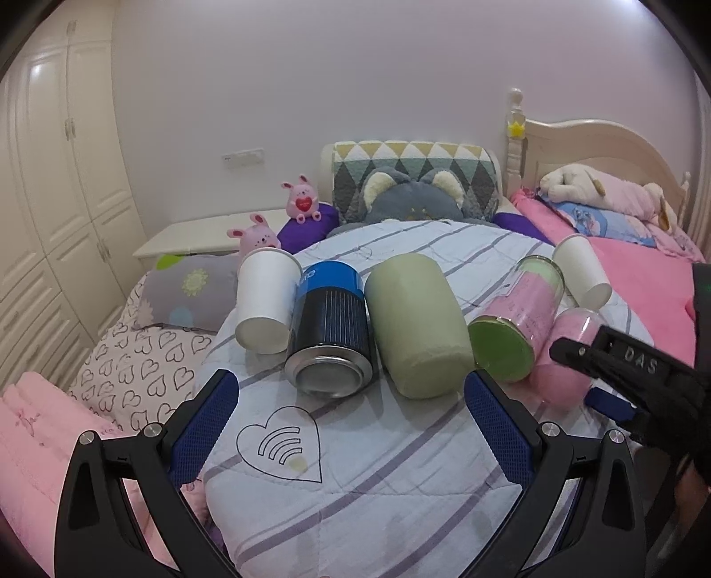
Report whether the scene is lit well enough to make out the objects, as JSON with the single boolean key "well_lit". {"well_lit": true}
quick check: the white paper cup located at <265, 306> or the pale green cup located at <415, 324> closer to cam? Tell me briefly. Going with the pale green cup.
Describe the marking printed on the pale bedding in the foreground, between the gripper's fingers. It is a dark heart outline with curved bands inside it.
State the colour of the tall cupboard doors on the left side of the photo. The cupboard doors are white or cream.
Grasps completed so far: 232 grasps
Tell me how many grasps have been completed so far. So far, 232 grasps have been completed.
